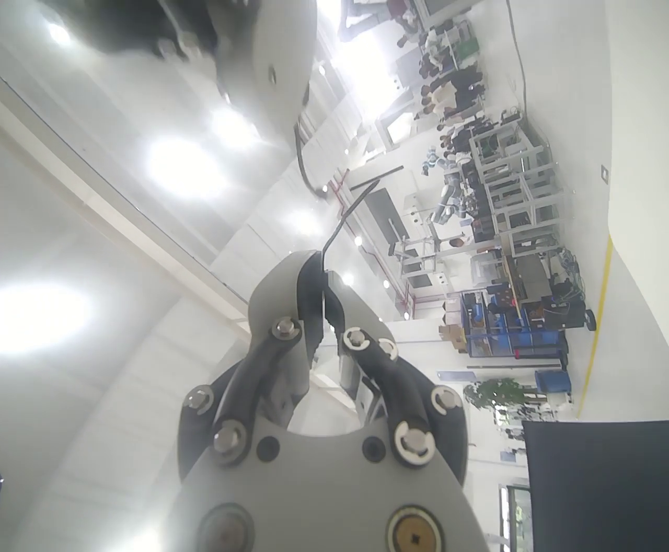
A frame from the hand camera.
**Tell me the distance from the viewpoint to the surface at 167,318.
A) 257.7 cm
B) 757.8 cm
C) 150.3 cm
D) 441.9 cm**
D

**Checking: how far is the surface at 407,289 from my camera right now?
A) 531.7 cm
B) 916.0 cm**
B

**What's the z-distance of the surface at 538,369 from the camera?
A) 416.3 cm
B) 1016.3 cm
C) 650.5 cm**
A

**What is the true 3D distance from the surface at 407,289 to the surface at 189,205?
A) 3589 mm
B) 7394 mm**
B

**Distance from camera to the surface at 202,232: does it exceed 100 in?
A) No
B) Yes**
B

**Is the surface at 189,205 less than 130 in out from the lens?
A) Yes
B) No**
B

